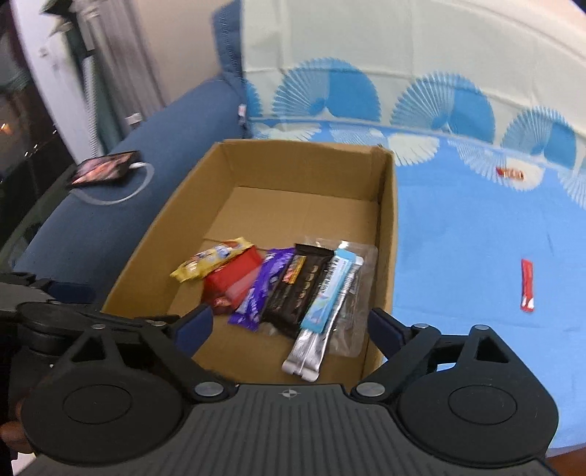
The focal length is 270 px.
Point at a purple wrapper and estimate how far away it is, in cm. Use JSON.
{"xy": [247, 316], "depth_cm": 32.0}
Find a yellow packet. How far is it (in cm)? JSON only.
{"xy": [200, 265], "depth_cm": 35.1}
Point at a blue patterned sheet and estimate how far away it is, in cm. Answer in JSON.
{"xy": [468, 223], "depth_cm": 41.1}
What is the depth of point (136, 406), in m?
0.045
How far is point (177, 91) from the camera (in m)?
0.912
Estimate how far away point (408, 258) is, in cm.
39.4
